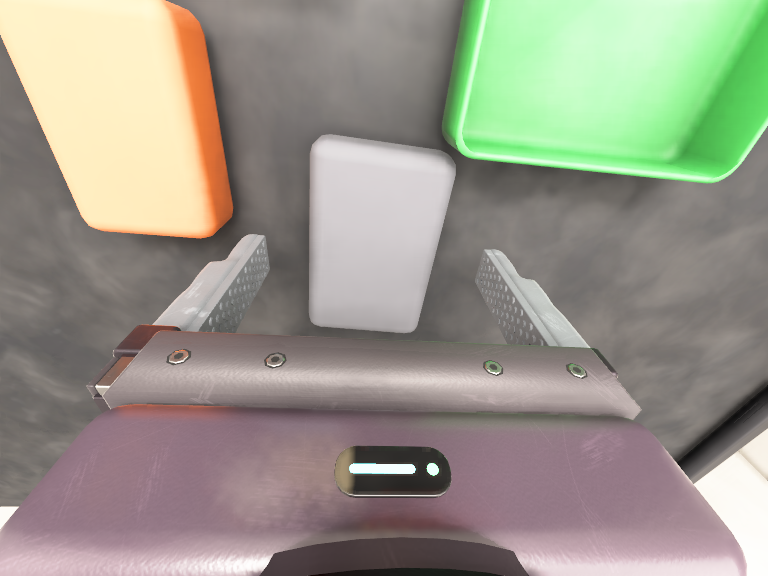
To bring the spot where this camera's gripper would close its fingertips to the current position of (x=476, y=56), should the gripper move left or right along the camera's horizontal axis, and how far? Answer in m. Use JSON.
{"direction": "right", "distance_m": 0.038}

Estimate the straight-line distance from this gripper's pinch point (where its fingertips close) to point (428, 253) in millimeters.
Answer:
28

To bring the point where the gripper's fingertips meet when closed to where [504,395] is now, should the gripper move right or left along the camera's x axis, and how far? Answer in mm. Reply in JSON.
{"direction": "right", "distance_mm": 30}

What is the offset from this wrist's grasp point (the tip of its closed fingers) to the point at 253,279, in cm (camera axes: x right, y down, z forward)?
(-5.4, 1.1, -2.5)

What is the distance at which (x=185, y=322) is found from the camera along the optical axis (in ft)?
0.313

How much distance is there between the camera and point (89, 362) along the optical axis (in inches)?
9.28

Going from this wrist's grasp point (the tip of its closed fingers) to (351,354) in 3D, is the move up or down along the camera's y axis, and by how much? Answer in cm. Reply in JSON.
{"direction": "down", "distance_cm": 3.1}

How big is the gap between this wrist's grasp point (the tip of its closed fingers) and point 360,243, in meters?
0.011

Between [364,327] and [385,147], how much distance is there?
0.103 m

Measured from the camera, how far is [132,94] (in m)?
0.115

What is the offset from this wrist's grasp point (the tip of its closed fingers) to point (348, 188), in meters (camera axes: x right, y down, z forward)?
(-0.012, -0.031, -0.018)

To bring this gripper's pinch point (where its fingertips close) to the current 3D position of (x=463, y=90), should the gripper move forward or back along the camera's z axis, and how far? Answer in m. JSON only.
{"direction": "back", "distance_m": 0.044}

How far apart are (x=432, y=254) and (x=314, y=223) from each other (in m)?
0.064

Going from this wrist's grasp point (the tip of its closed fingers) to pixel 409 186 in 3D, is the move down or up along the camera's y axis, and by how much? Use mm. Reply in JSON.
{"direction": "up", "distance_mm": 33}

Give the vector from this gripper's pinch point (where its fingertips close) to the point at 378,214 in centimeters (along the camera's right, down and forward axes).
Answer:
(0.2, -2.1, -1.0)

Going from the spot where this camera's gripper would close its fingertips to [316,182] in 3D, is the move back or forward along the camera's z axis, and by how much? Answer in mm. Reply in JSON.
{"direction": "back", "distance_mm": 19}

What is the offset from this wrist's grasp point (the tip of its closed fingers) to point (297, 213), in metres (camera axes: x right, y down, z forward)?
(-0.045, -0.028, 0.015)

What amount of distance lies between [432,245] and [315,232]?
0.200 feet

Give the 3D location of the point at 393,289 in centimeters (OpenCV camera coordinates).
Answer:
(0.5, 0.1, 17.8)

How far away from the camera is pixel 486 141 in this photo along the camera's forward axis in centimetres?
15.5
